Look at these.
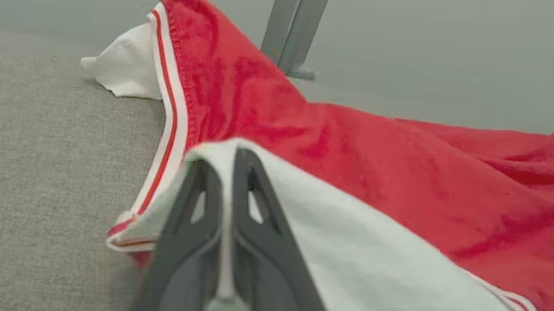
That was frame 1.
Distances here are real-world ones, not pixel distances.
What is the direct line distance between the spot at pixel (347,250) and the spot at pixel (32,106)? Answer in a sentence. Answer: As the crow flies, the spot at pixel (347,250) to the spot at pixel (32,106) is 22.8 cm.
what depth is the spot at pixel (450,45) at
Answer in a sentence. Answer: The camera sees the spot at pixel (450,45) at a depth of 75.6 cm.
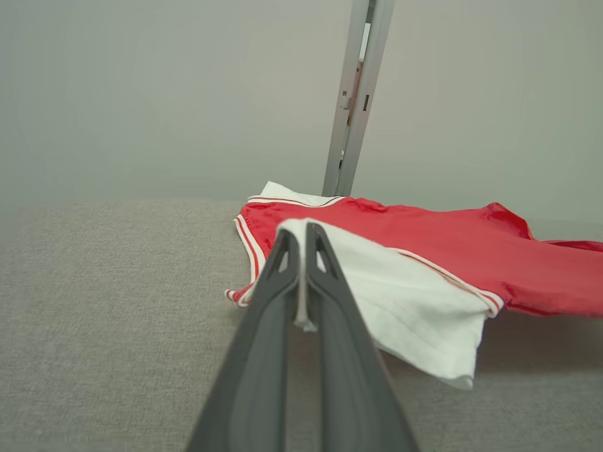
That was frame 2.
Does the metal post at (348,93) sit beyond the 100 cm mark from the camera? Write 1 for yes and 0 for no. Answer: 0
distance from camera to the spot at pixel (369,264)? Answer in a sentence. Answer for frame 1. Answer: Measured from the camera, the spot at pixel (369,264) is 14.2 cm away.
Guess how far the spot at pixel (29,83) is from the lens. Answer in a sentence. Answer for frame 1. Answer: The estimated depth of the spot at pixel (29,83) from the camera is 29.5 cm.
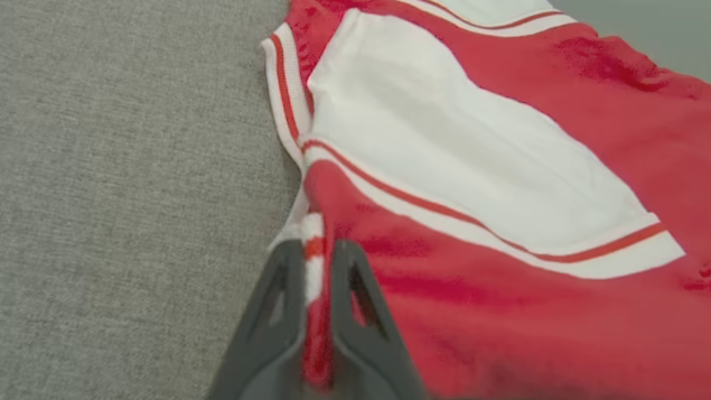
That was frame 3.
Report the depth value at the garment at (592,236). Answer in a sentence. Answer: The camera sees the garment at (592,236) at a depth of 20.3 cm.
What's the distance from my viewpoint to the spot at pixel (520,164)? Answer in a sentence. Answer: From the viewpoint of this photo, the spot at pixel (520,164) is 20.7 cm away.
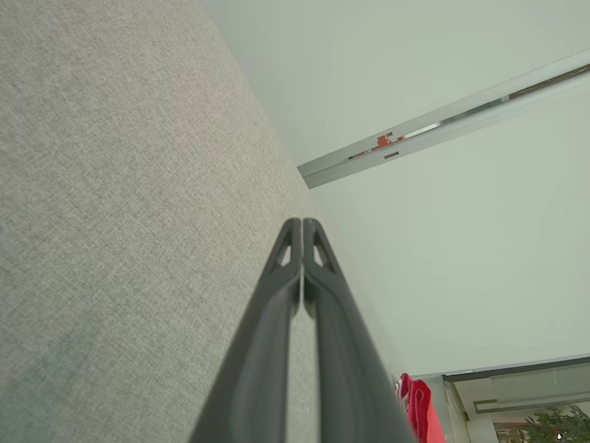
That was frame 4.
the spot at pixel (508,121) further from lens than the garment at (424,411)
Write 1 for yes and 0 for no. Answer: 1
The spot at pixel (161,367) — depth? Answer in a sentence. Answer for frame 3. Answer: The camera depth at the spot at pixel (161,367) is 13.6 cm.
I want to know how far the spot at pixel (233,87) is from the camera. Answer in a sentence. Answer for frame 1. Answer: The spot at pixel (233,87) appears at a camera distance of 28.7 cm.
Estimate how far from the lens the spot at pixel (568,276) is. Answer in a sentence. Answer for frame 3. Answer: The spot at pixel (568,276) is at a depth of 18.0 cm.
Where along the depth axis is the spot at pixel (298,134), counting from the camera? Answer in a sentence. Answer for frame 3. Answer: Looking through the camera, the spot at pixel (298,134) is about 19.7 cm away.
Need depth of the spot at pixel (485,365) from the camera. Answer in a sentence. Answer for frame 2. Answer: The camera's distance to the spot at pixel (485,365) comes out to 24.8 cm.
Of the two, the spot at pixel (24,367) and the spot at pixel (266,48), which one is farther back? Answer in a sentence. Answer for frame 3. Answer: Measured from the camera, the farther of the spot at pixel (24,367) and the spot at pixel (266,48) is the spot at pixel (266,48).
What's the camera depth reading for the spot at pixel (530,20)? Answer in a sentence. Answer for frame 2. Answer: In camera coordinates, the spot at pixel (530,20) has a depth of 62.7 cm.
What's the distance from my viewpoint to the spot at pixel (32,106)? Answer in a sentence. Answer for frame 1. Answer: The picture puts the spot at pixel (32,106) at a depth of 27.4 cm.
